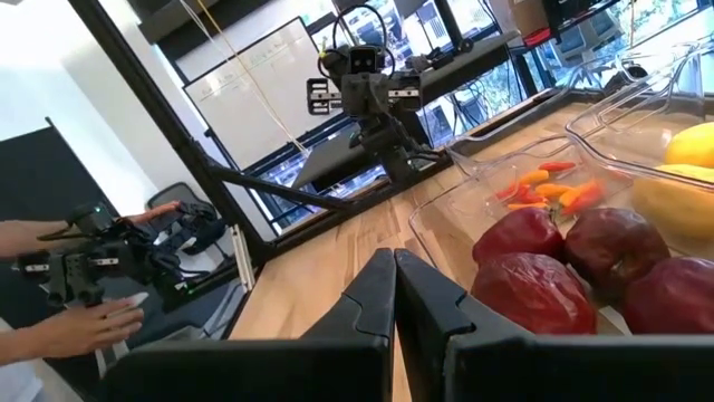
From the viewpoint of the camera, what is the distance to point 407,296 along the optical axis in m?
0.08

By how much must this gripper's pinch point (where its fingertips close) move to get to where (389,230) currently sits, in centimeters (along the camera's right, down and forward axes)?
(3.3, 3.0, 51.7)

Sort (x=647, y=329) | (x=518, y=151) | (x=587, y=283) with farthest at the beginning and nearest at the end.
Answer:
(x=518, y=151) → (x=587, y=283) → (x=647, y=329)

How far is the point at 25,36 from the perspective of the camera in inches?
102.42

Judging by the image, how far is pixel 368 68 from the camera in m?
0.59

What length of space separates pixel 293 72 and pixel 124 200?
66.37 inches

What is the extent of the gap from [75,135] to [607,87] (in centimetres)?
318.0

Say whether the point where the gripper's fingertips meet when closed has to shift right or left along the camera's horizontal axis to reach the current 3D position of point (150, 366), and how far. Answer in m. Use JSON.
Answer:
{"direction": "left", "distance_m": 0.032}

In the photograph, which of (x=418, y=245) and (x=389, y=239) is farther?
(x=389, y=239)

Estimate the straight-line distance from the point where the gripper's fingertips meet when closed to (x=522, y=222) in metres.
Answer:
0.25

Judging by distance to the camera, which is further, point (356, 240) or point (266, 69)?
point (266, 69)

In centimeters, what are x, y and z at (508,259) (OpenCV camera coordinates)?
(10.2, 4.1, 25.8)

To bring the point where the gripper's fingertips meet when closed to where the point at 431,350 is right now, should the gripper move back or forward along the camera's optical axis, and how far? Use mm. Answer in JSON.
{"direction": "back", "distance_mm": 41}

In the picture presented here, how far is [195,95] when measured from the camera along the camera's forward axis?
10.301 ft

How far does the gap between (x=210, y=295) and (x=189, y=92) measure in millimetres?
2859

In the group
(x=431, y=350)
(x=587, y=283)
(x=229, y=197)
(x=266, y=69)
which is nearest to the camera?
(x=431, y=350)

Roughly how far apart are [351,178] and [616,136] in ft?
2.33

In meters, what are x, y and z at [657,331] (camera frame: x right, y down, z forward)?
(0.157, 0.069, 0.193)

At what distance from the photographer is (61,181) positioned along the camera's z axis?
1811 millimetres

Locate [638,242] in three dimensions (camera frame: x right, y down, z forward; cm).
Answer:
(18.7, 2.8, 24.5)

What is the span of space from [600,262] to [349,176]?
2.865 ft

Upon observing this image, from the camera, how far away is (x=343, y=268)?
584mm

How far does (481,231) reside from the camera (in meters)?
0.47

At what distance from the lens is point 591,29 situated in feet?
9.40

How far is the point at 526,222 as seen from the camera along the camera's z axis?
318 mm

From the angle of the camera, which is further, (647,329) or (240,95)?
(240,95)

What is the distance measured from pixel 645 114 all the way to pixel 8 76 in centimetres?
329.1
